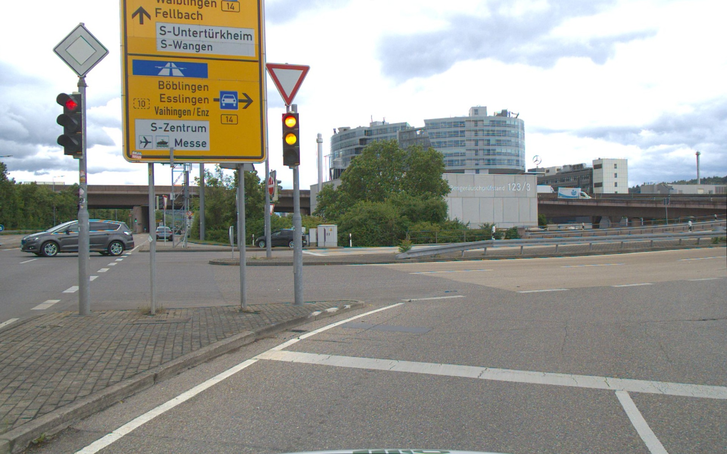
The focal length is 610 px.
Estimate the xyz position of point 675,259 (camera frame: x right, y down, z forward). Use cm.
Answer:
(1210, 137, 2416)

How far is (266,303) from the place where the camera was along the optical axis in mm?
12373

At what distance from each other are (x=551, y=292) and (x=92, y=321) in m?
9.56

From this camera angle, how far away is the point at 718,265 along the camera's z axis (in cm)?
2148

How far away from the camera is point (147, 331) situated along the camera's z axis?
26.3ft

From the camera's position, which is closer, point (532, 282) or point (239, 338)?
point (239, 338)

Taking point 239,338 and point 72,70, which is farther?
point 72,70

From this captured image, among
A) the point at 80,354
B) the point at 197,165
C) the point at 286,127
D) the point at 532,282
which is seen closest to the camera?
the point at 80,354

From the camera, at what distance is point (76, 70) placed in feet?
31.4

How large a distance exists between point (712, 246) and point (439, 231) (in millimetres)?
22639

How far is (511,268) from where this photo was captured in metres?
21.1

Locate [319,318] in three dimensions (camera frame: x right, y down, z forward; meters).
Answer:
(-0.80, 1.44, 9.72)

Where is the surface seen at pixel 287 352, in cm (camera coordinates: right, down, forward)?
(-96, 145, 719)

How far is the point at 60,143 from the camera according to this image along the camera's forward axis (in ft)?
30.1

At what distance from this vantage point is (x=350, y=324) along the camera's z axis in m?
9.34

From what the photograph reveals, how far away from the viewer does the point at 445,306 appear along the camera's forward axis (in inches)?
460

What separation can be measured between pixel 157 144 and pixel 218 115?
1.07 meters

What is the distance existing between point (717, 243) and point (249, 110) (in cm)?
2932

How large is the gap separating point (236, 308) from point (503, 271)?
11.3 metres

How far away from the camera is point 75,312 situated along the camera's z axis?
1010cm

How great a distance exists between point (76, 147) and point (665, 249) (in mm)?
27924

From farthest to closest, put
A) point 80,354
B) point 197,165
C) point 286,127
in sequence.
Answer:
point 197,165 → point 286,127 → point 80,354

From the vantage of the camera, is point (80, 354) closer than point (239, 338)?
Yes
